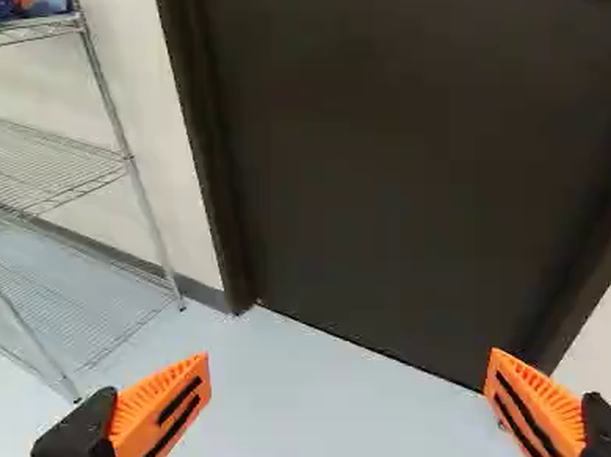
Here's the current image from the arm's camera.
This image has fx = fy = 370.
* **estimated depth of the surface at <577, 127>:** 24.1 in
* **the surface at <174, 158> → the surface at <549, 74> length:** 35.4 in
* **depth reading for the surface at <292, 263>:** 45.4 in
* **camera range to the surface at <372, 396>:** 38.9 in
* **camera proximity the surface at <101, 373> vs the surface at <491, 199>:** the surface at <491, 199>
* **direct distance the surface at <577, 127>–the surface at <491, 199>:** 7.5 in
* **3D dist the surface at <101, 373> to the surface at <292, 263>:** 24.9 in
